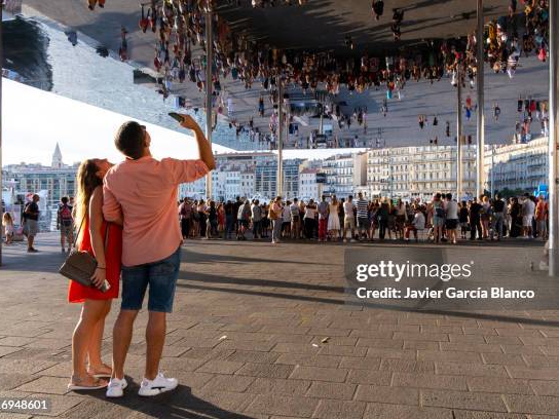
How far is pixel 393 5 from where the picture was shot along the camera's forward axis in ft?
48.7

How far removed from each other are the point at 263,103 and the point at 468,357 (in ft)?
72.6

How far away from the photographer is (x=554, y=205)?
27.1ft

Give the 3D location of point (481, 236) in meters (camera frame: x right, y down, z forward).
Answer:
(6.32, 0.85, 17.58)

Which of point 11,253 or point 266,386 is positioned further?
point 11,253

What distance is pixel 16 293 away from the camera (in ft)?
23.8

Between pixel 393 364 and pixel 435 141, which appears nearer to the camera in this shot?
pixel 393 364

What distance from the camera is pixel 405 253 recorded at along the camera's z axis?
604 centimetres

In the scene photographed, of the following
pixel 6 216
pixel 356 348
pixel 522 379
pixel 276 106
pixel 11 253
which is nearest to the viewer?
pixel 522 379

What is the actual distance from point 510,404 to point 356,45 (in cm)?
1682

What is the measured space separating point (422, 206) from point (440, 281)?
14367 mm

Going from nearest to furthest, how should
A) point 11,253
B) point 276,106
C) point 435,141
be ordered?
point 11,253 < point 276,106 < point 435,141

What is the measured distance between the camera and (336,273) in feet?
30.3

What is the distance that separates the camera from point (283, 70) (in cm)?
2052

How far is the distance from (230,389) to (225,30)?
47.0 ft

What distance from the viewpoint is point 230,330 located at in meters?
5.05

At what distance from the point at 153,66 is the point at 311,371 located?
59.3ft

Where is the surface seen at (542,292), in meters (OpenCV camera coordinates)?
(3.18, 1.00, 6.79)

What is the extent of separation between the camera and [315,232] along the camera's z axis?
63.2 ft

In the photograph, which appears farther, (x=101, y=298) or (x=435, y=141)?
(x=435, y=141)

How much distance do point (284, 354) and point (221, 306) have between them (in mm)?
2195

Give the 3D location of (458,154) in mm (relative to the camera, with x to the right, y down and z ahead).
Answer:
(6861, -2103, 21496)

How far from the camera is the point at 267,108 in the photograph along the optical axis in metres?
27.2
